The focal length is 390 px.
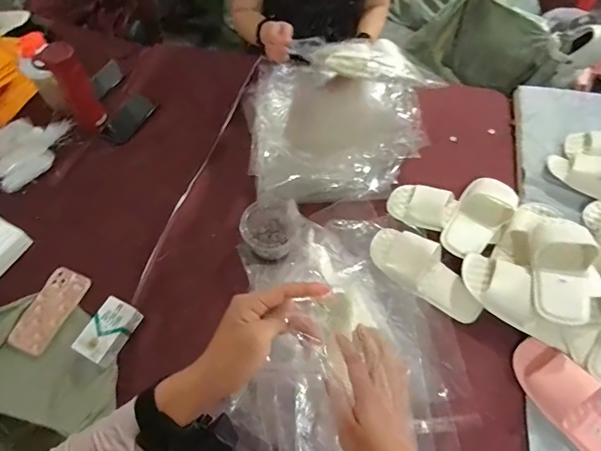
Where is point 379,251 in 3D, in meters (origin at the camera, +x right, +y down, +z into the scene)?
(0.158, 0.052, 0.797)

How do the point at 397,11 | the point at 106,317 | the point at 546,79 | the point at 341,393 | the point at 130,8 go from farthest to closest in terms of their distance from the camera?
1. the point at 397,11
2. the point at 130,8
3. the point at 546,79
4. the point at 106,317
5. the point at 341,393

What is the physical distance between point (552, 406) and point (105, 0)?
188.1cm

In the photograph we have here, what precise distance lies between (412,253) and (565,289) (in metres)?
0.249

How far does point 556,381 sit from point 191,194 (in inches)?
29.49

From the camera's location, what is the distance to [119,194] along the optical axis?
884 mm

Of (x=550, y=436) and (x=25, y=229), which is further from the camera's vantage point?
(x=25, y=229)

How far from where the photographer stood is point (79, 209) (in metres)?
0.852

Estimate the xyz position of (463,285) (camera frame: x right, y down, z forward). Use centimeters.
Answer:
(30.4, 11.3, 75.7)

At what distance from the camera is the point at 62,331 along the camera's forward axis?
72.1cm

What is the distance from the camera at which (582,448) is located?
623 mm

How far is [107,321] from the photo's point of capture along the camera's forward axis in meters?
0.690

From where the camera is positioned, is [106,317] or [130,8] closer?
[106,317]

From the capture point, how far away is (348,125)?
1.035 m

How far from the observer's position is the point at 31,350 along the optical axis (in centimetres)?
68.6

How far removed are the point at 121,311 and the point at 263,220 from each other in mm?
309

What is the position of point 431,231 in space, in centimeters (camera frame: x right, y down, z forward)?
(26.4, 1.3, 81.1)

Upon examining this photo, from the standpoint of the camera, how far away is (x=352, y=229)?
2.699 ft

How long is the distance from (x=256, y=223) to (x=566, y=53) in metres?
0.972

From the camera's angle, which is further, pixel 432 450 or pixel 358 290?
pixel 358 290

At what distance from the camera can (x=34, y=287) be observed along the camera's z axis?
0.770m

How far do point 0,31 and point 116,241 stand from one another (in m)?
0.769

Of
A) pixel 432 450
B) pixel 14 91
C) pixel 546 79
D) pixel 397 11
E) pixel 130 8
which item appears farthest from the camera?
pixel 397 11
